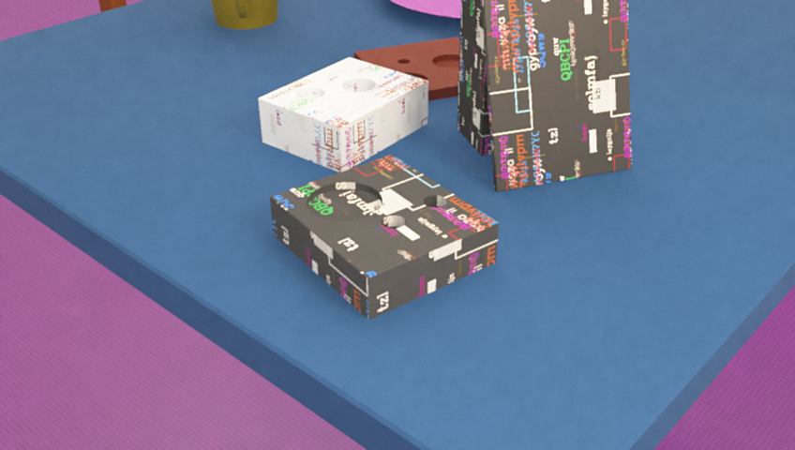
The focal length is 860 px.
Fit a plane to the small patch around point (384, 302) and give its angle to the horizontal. roughly 90 deg
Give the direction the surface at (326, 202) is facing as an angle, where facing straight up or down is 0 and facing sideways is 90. roughly 0 deg
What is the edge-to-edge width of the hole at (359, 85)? roughly 27 millimetres
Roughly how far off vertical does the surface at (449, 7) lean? roughly 90 deg
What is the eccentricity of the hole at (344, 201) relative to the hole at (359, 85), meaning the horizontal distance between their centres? roughly 162 millimetres
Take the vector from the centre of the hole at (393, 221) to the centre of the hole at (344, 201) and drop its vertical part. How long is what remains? roughly 39 millimetres
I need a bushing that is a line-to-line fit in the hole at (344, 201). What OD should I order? roughly 47 millimetres
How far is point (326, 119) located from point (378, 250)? roughly 161 millimetres
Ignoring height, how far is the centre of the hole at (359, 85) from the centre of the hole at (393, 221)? roughly 188 millimetres
